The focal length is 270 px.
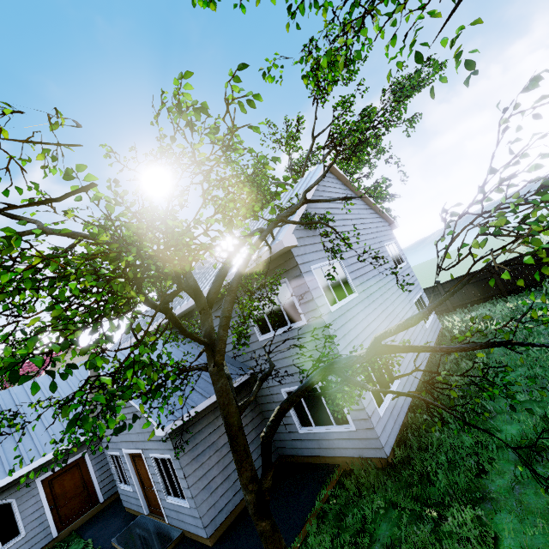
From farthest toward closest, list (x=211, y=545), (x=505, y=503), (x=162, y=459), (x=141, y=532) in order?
(x=141, y=532)
(x=162, y=459)
(x=211, y=545)
(x=505, y=503)

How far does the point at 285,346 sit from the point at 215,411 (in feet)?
9.31

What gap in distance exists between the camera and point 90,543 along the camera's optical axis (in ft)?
30.5

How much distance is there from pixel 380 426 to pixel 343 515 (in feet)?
6.88

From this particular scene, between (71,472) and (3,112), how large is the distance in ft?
49.7

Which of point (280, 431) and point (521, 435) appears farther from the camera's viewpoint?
point (280, 431)

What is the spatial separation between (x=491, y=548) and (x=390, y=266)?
32.1 ft

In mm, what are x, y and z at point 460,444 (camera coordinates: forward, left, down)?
(6305, -4266, 3911)

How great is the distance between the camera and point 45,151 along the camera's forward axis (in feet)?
6.47

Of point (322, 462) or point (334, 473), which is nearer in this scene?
point (334, 473)

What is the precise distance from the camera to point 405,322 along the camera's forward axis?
2.23 meters

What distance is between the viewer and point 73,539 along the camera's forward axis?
10.2 meters

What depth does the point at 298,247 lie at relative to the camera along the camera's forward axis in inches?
303

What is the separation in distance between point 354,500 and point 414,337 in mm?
6703

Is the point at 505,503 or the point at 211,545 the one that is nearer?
the point at 505,503

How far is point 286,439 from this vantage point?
8742 millimetres

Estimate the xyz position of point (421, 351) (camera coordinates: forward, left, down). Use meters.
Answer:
(2.35, -1.26, 0.66)

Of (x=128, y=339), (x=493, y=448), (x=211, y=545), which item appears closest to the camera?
(x=493, y=448)

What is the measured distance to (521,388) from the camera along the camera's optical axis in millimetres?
7379

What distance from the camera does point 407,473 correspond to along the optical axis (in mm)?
6078

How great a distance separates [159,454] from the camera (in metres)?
7.57

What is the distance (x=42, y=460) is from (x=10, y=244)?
14.0 meters

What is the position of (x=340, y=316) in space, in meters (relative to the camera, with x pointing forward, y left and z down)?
(7.80, -1.86, 1.18)
